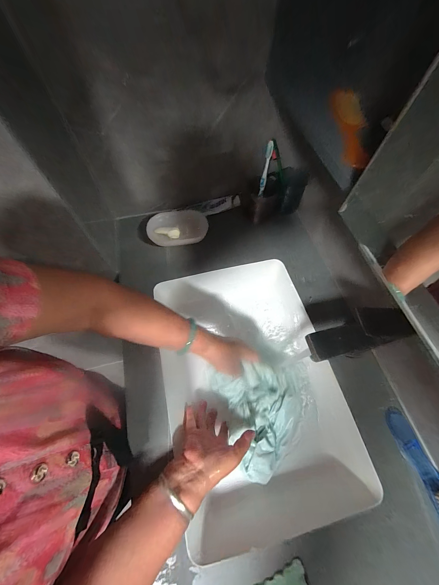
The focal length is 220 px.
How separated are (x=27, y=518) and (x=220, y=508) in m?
0.358

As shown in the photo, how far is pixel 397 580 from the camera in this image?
329 mm

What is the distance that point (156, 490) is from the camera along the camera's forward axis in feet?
1.034

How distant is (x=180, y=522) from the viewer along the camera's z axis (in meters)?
0.301

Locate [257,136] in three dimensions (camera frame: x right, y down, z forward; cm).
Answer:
(9.3, -38.4, 55.2)

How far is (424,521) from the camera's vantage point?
354 mm

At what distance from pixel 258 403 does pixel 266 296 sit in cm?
27.5

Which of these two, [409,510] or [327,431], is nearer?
[409,510]

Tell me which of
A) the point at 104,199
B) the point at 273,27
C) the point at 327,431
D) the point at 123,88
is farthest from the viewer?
the point at 104,199

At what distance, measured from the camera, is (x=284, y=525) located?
37.0cm

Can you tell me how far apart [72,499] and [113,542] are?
0.101m

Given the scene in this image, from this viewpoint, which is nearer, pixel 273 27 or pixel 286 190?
pixel 273 27

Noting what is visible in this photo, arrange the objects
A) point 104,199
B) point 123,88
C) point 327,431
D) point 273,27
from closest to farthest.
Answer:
point 273,27
point 123,88
point 327,431
point 104,199

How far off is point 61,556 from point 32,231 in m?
0.434

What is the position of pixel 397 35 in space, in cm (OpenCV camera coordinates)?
(27.6, -39.9, 34.8)

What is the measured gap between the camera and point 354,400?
1.456 feet

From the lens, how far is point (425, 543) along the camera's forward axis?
34.5 cm

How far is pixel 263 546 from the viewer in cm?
34.3

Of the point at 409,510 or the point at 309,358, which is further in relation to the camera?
the point at 309,358

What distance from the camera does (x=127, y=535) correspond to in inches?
10.86

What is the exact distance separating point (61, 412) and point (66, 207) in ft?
1.001

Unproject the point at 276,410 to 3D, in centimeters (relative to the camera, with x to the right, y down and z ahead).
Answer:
(12.6, 26.0, 49.5)

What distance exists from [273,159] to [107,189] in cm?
44.1
